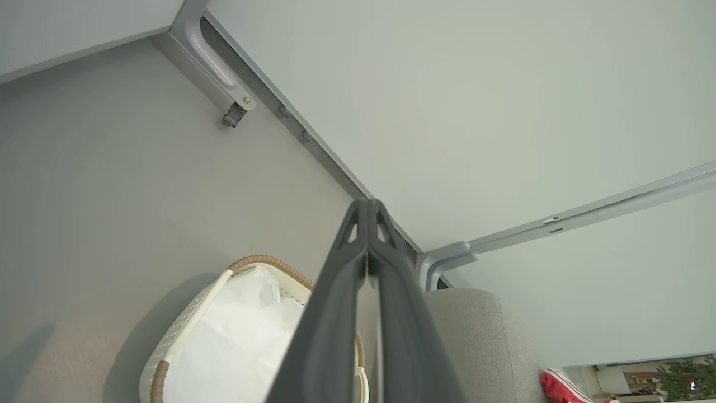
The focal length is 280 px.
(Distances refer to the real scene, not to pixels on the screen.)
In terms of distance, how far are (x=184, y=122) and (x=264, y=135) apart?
185 mm

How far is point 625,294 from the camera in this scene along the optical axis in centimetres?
87.6

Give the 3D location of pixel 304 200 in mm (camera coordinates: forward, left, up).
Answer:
(713, 141, -20)

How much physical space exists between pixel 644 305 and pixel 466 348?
82.5cm

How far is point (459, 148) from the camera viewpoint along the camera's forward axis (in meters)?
0.674

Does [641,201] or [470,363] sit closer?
[470,363]

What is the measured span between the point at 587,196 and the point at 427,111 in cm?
46.9

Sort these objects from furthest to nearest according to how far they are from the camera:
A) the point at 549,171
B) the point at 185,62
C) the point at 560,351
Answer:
the point at 560,351 > the point at 549,171 > the point at 185,62

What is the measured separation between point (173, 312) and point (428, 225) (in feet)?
2.232

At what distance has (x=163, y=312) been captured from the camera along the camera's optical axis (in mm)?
401

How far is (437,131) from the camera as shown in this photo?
658 millimetres

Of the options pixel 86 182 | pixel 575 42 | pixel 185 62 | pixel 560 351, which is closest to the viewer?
pixel 86 182

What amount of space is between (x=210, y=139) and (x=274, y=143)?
169 mm

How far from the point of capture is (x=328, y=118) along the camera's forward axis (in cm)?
69.5

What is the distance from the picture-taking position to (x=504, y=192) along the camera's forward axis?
0.729 m

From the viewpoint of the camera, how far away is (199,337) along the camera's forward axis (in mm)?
363

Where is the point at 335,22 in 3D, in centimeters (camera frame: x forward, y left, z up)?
(55.2, 4.8, 34.7)

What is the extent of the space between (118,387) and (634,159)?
1.026 metres

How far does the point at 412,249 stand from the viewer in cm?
97.1

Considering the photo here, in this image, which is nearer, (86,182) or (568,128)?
(86,182)

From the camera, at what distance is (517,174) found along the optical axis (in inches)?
27.10

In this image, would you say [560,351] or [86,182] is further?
[560,351]

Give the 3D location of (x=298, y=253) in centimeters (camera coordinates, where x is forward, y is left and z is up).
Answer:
(63.6, 14.0, -13.9)
